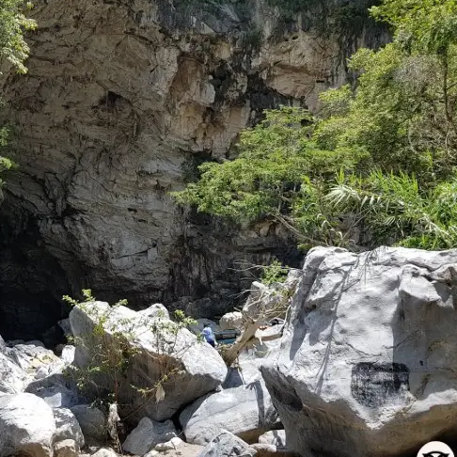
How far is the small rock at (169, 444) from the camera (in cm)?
794.1
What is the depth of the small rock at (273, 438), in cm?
722.1
